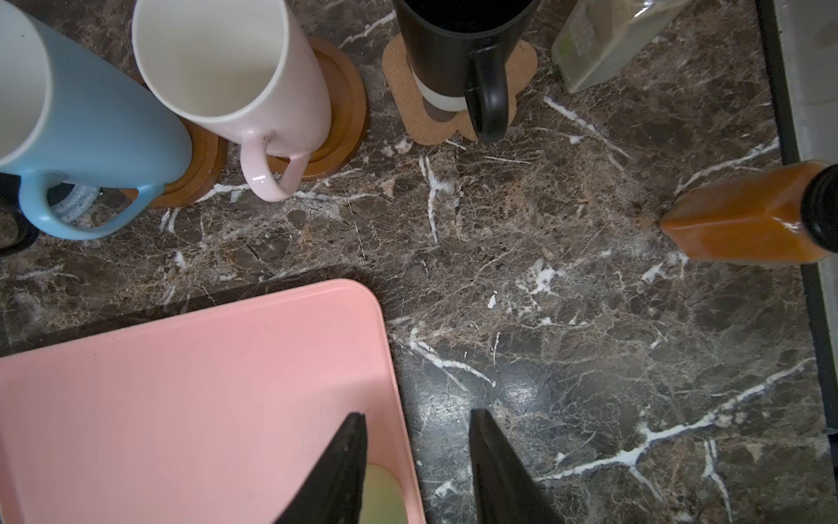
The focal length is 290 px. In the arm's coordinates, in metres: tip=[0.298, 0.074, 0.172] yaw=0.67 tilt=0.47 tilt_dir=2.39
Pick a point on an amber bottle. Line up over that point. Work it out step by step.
Amber bottle: at (743, 222)
Spot straight below the gripper: (429, 320)
Offset right in the picture ≈ 0.195 m
Offset up in the picture ≈ 0.072 m
Picture right, in the arm's axes = (cos(yaw), sin(yaw)) = (cos(0.67), sin(0.67)) = (0.784, 0.621)
Picture up, in the arm's axes = (-sin(yaw), cos(yaw)) = (-0.621, 0.784)
Move = offset right · picture right + offset up · picture up = 0.195 · (0.784, 0.621) + 0.072 · (-0.621, 0.784) = (0.108, 0.178) m
New position = tip + move = (0.298, 0.074) + (0.108, 0.178) = (0.406, 0.252) m
Distance to move = √(0.108² + 0.178²) = 0.208 m
Lined up already (within 0.02 m)? 0.208 ≥ 0.02, so no
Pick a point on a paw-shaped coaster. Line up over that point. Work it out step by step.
Paw-shaped coaster: at (522, 63)
Spot straight below the gripper: (429, 320)
Offset right in the picture ≈ 0.078 m
Offset up in the picture ≈ 0.201 m
Picture right, in the arm's axes = (cos(yaw), sin(yaw)) = (cos(0.67), sin(0.67)) = (0.784, 0.621)
Picture up, in the arm's axes = (-sin(yaw), cos(yaw)) = (-0.621, 0.784)
Move = offset right · picture right + offset up · picture up = 0.078 · (0.784, 0.621) + 0.201 · (-0.621, 0.784) = (-0.064, 0.206) m
New position = tip + move = (0.298, 0.074) + (-0.064, 0.206) = (0.234, 0.280) m
Distance to move = √((-0.064)² + 0.206²) = 0.216 m
Lined up already (within 0.02 m)? 0.216 ≥ 0.02, so no
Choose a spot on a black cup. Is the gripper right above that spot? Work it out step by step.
Black cup: at (457, 49)
Spot straight below the gripper: (429, 320)
Offset right in the picture ≈ 0.018 m
Offset up in the picture ≈ 0.153 m
Picture right, in the arm's axes = (cos(yaw), sin(yaw)) = (cos(0.67), sin(0.67)) = (0.784, 0.621)
Picture up, in the arm's axes = (-sin(yaw), cos(yaw)) = (-0.621, 0.784)
Move = offset right · picture right + offset up · picture up = 0.018 · (0.784, 0.621) + 0.153 · (-0.621, 0.784) = (-0.081, 0.131) m
New position = tip + move = (0.298, 0.074) + (-0.081, 0.131) = (0.217, 0.205) m
Distance to move = √((-0.081)² + 0.131²) = 0.154 m
Lined up (within 0.02 m)? 0.154 ≥ 0.02, so no
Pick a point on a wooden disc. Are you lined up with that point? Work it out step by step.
Wooden disc: at (349, 99)
Spot straight below the gripper: (429, 320)
Offset right in the picture ≈ -0.066 m
Offset up in the picture ≈ 0.175 m
Picture right, in the arm's axes = (cos(yaw), sin(yaw)) = (cos(0.67), sin(0.67)) = (0.784, 0.621)
Picture up, in the arm's axes = (-sin(yaw), cos(yaw)) = (-0.621, 0.784)
Move = offset right · picture right + offset up · picture up = -0.066 · (0.784, 0.621) + 0.175 · (-0.621, 0.784) = (-0.160, 0.096) m
New position = tip + move = (0.298, 0.074) + (-0.160, 0.096) = (0.138, 0.170) m
Distance to move = √((-0.160)² + 0.096²) = 0.187 m
Lined up (within 0.02 m)? 0.187 ≥ 0.02, so no
